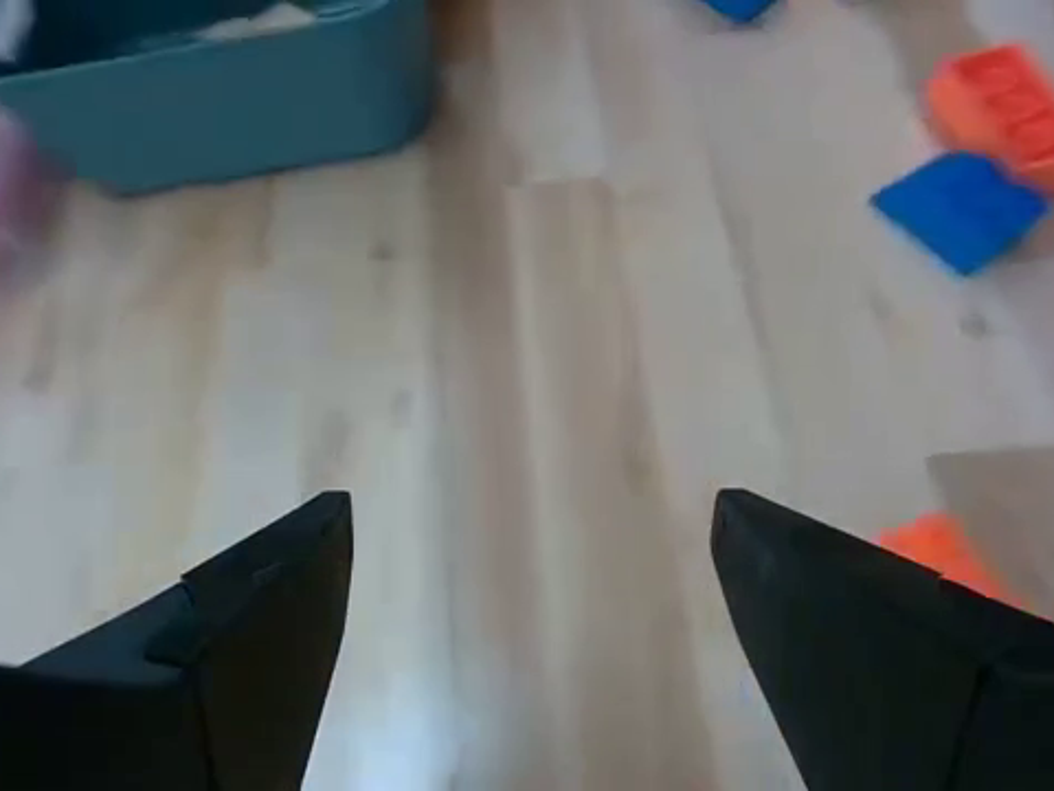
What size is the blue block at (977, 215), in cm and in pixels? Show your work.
Physical size ≈ 4.4 cm
Endpoints: (918, 169), (1015, 245)
Size in pixels = √((1015 − 918)² + (245 − 169)²) = 123 px
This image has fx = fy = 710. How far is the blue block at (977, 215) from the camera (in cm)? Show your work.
Depth = focal length × physical size / size in pixels = 710 × 4.4 / 123 = 25.4 cm
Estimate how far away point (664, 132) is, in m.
0.324
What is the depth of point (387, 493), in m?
0.262
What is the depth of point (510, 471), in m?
0.260
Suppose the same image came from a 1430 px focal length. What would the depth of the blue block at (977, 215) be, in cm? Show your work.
Depth = focal length × physical size / size in pixels = 1430 × 4.4 / 123 = 51.2 cm
